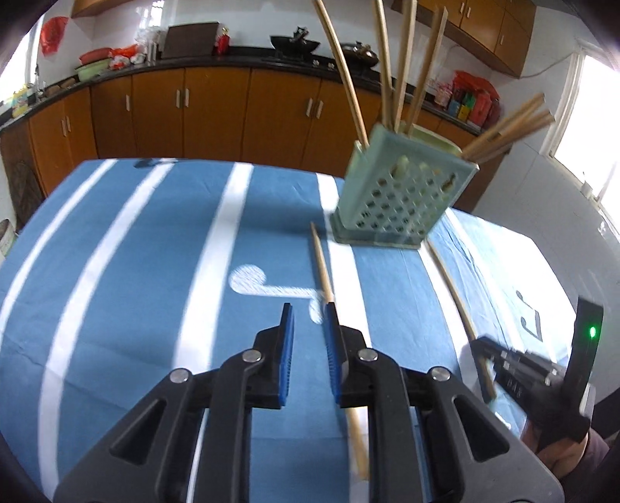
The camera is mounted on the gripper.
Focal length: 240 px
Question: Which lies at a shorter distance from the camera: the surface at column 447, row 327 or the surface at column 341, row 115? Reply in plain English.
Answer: Comparing how far the surface at column 447, row 327 and the surface at column 341, row 115 are from the camera, the nearer is the surface at column 447, row 327.

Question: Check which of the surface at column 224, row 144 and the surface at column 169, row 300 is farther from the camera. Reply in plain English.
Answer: Between the surface at column 224, row 144 and the surface at column 169, row 300, the object deeper in the scene is the surface at column 224, row 144.

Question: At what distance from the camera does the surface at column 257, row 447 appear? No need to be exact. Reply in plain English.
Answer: The distance from the camera to the surface at column 257, row 447 comes out to 0.11 m.

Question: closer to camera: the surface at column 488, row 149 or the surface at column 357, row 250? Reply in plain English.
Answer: For the surface at column 488, row 149 versus the surface at column 357, row 250, closer to the camera is the surface at column 488, row 149.

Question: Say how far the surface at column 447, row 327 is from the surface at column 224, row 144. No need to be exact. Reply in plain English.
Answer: The 3D distance between the surface at column 447, row 327 and the surface at column 224, row 144 comes to 1.41 m.

